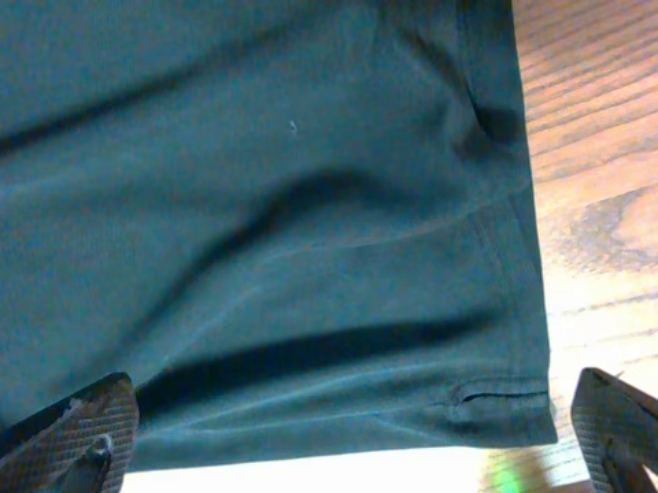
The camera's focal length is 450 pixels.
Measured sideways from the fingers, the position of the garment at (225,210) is 6.1 cm left.
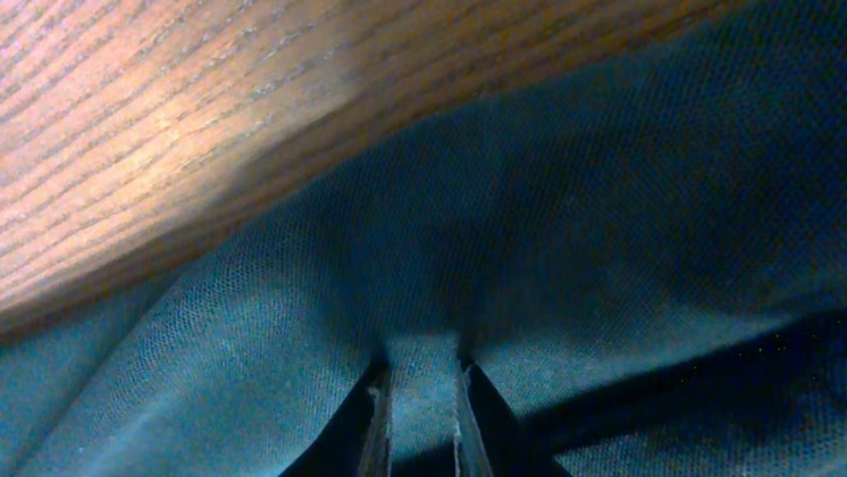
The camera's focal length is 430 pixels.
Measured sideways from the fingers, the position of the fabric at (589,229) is 3.5 cm right.
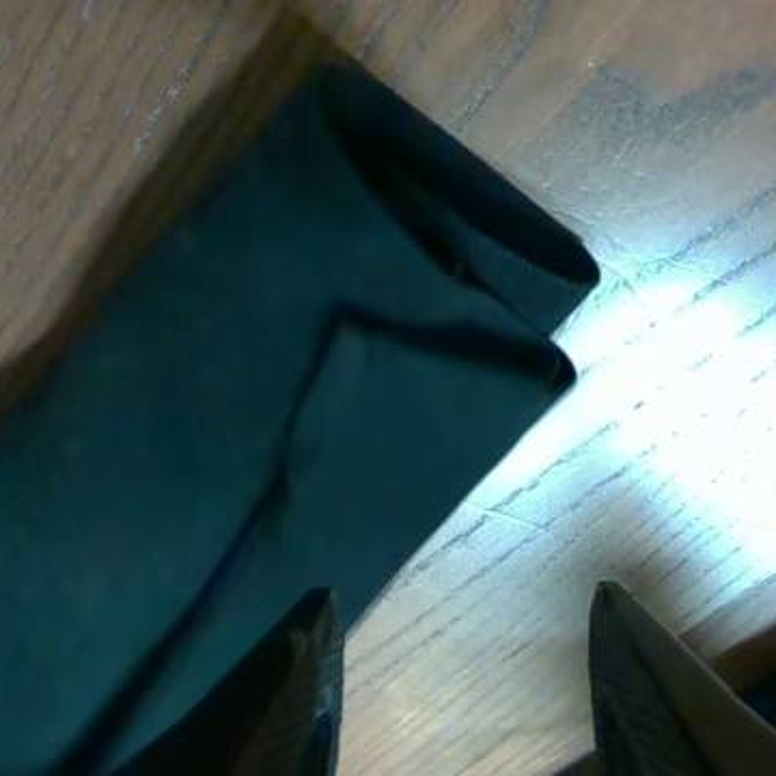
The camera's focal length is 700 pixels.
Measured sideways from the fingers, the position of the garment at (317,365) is 3.8 cm left.
